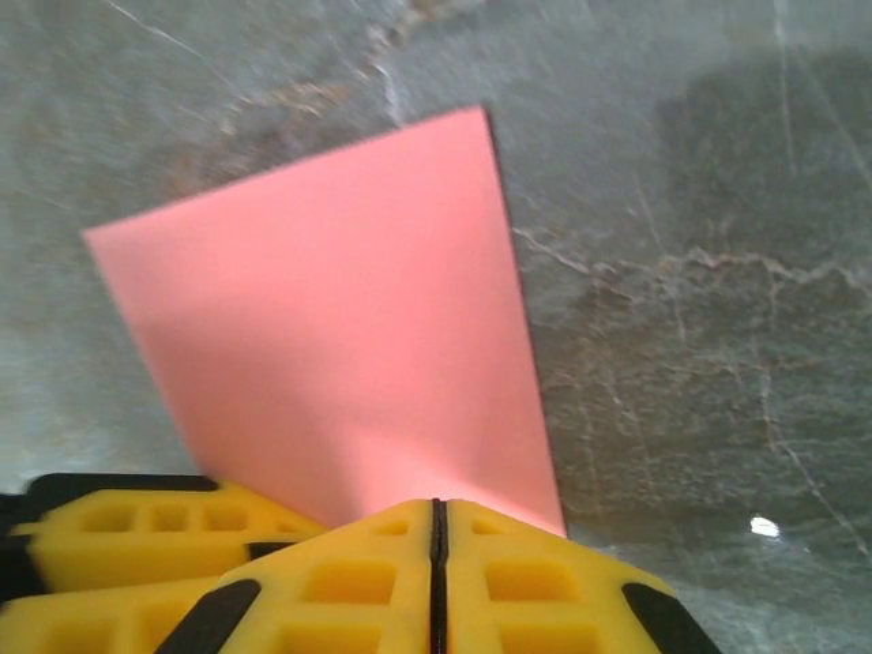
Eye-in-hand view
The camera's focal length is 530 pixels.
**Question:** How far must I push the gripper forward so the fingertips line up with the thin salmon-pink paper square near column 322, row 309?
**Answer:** About 3.0 centimeters

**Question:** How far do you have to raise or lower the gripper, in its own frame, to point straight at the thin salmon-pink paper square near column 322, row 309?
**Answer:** 2.8 centimeters up

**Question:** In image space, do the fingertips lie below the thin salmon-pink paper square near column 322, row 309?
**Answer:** Yes

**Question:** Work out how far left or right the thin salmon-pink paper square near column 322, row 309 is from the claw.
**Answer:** 2.5 centimeters left

